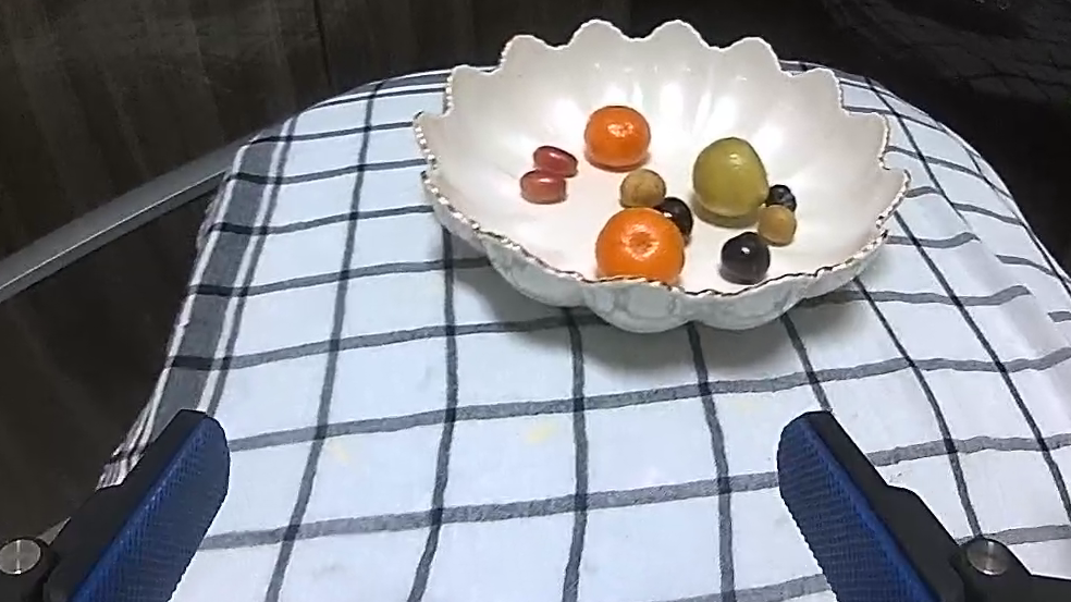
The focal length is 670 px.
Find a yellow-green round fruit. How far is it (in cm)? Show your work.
Pixel: (730, 185)
Endpoints: (730, 137), (730, 221)
Size in the image = 221 - 137 = 84 px
Physical size: about 4.9 cm
Depth = focal length * physical size / size in the image = 670 * 4.9 / 84 = 39.1 cm
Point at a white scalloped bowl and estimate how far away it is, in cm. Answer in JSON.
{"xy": [694, 91], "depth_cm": 46.9}
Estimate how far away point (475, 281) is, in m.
0.37
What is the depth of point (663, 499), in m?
0.26
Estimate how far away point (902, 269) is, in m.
0.36
